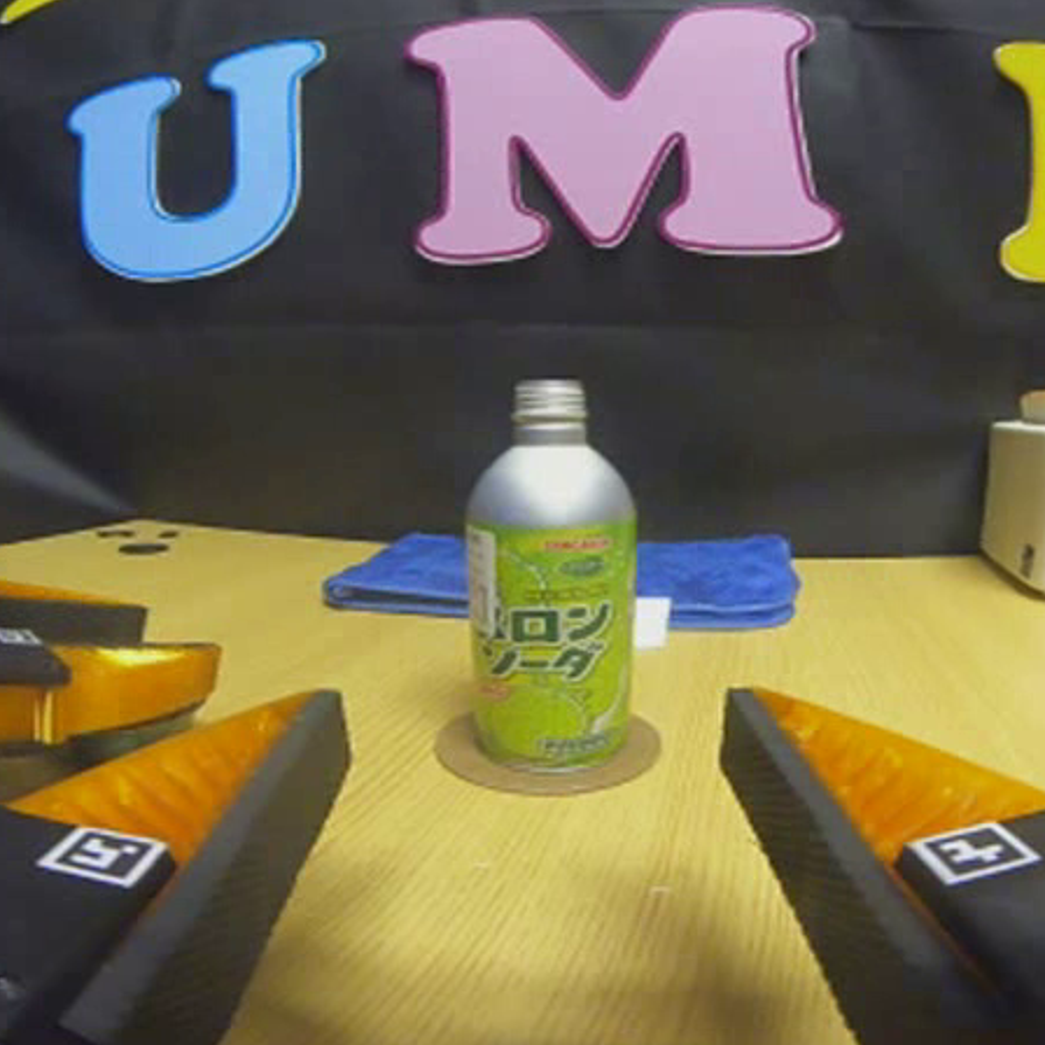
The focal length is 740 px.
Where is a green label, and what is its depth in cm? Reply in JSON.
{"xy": [544, 579], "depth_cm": 25.9}
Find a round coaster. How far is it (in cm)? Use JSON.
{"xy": [544, 782], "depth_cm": 27.3}
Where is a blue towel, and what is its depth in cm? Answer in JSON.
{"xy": [731, 584], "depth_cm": 49.1}
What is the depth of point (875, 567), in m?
0.591
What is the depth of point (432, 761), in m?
0.295
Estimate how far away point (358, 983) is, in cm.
14.9
